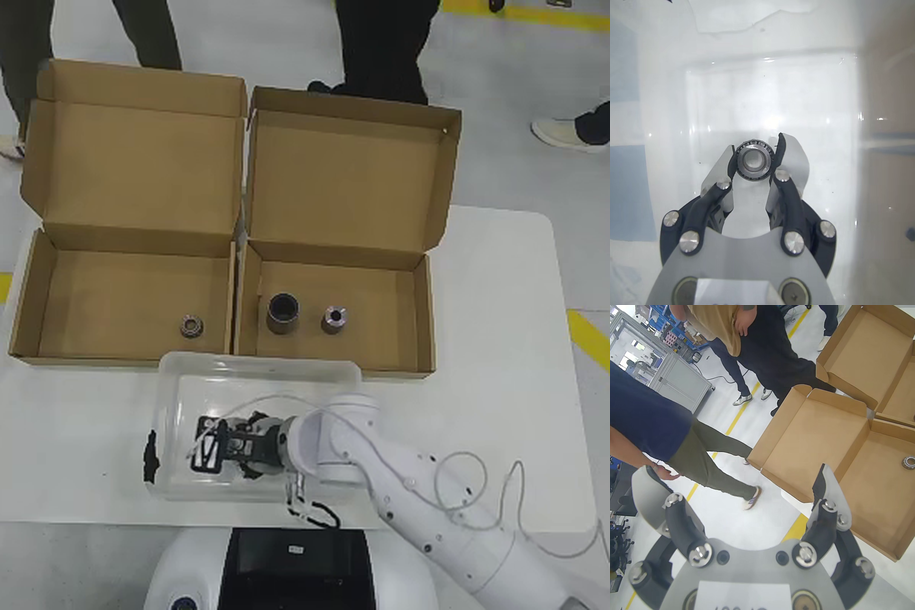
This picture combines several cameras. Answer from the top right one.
Query: In three-dimensional space, how far apart are the small silver roller bearing at pixel (755, 174) and the spot at (771, 119)? Use inches. A rough figure will do. Digits only.
Result: 2
Query: How far is the small silver roller bearing at pixel (755, 174) from me, looking through this camera? Use inches. A rough figure will do. Digits only.
Result: 5
Query: Camera-to-spot at (884, 29) range? Use inches. A rough figure will do. Digits only.
Result: 4
Query: closest to cam between the spot at (669, 74) and the spot at (764, 280)?
Result: spot at (764, 280)
Query: Determine whether the spot at (744, 72) or the spot at (644, 252) is closer to the camera.
Result: spot at (744, 72)
Query: please estimate depth for the spot at (771, 119)
Use inches. A rough figure will do. Digits only.
Result: 5
